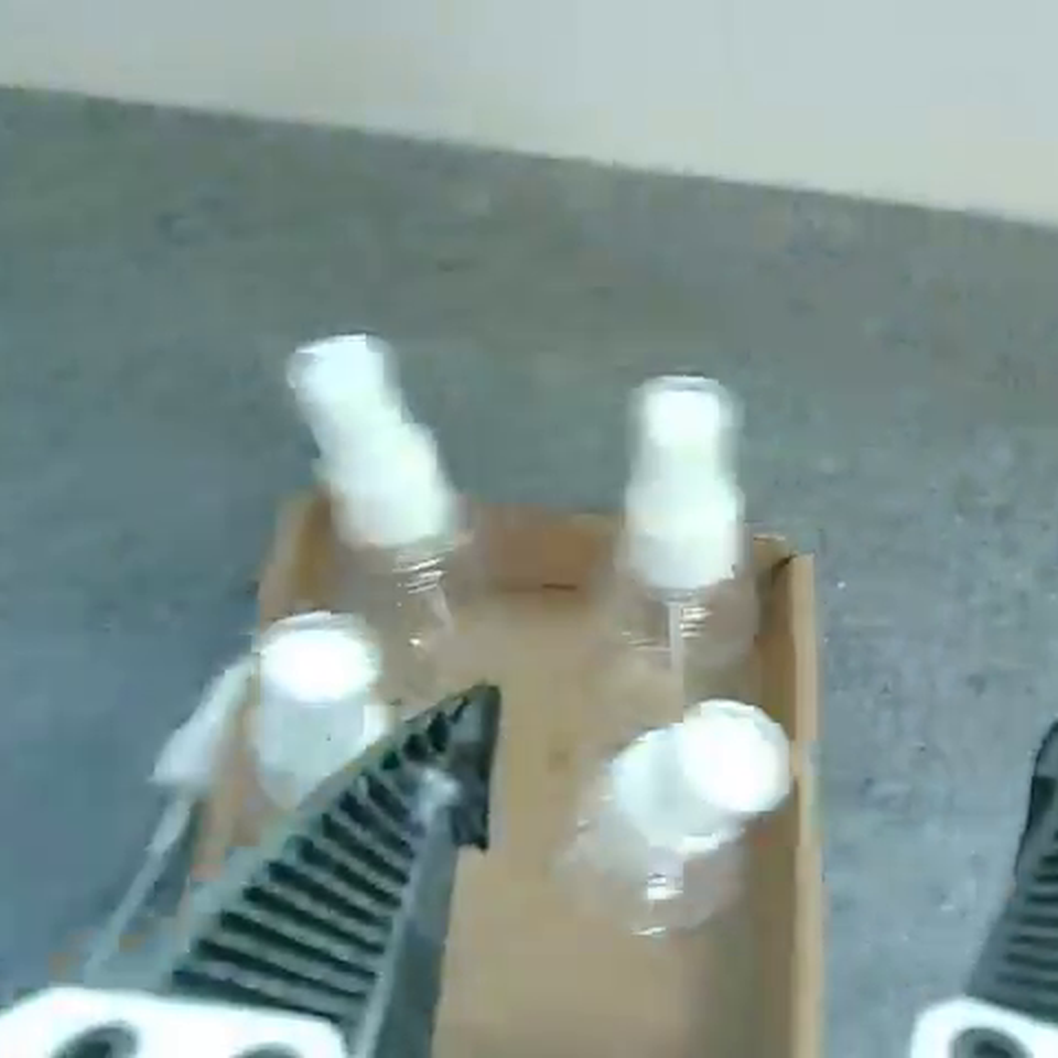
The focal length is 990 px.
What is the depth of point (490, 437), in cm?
34.8
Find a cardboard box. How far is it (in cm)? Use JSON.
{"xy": [549, 981], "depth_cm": 27.0}
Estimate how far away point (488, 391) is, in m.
0.357
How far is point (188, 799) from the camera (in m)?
0.275
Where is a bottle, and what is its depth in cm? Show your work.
Pixel: (320, 715)
Edge pixels: (252, 721), (377, 695)
Size in the image = √((377 − 252)² + (721 − 695)²) = 128 px
Actual size ≈ 2.2 cm
Depth = focal length × actual size / size in the image = 990 × 2.2 / 128 = 17.0 cm
